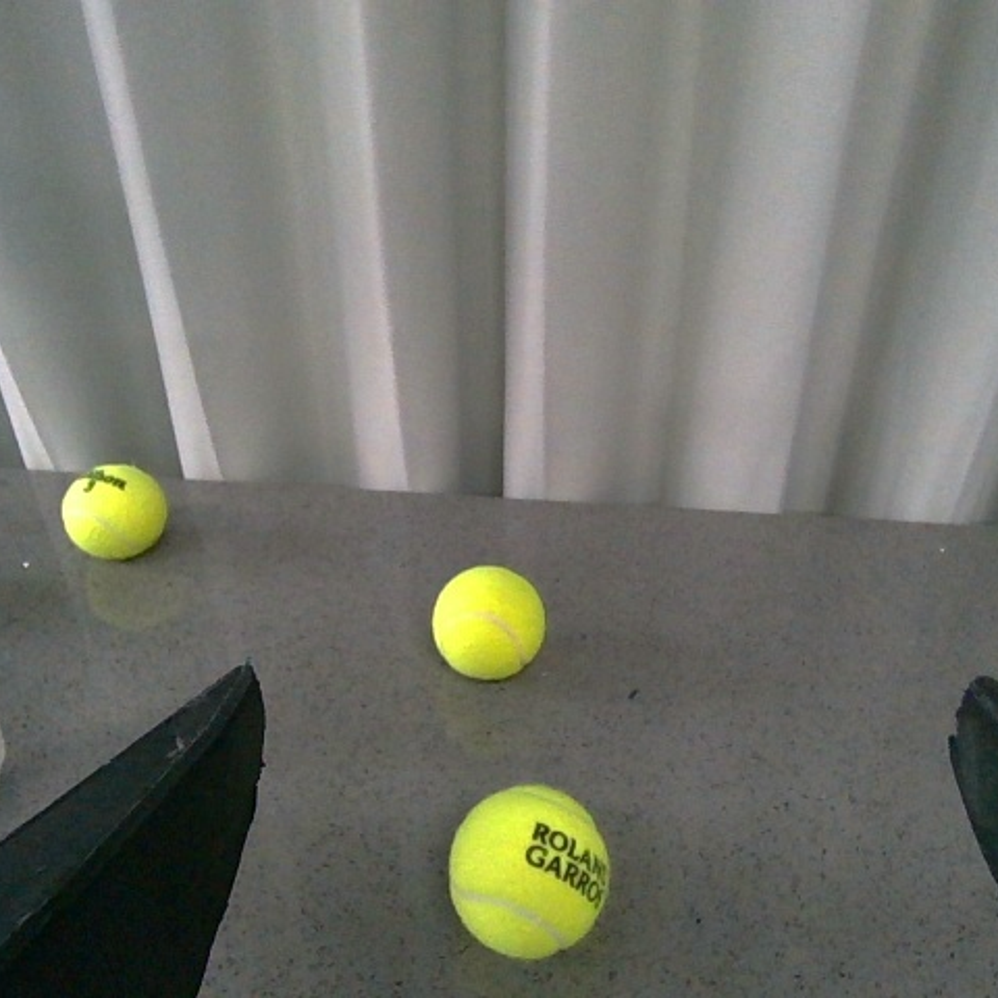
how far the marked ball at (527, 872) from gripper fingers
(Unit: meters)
Around 0.257 m.
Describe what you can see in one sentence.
Three yellow tennis balls sit on a grey speckled surface in front of a pale hanging curtain, with dark gripper fingers at the lower left and right edges.
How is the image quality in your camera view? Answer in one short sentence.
The picture is a little grainy and dim, but the balls are clear enough to make out.
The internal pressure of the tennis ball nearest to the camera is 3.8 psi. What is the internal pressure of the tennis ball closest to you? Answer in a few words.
3.8 psi
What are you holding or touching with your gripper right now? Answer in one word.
Nothing
